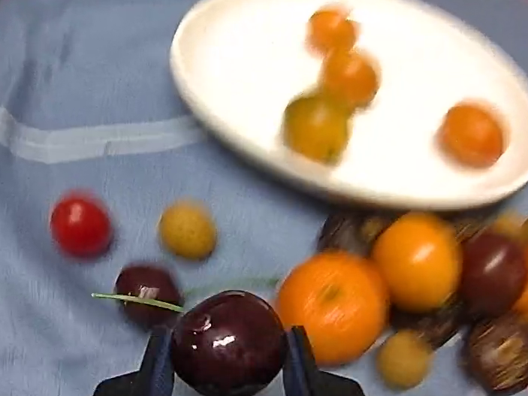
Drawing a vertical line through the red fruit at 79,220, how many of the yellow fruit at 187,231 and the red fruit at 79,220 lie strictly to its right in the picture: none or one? one
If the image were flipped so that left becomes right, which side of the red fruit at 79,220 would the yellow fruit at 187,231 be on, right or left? left
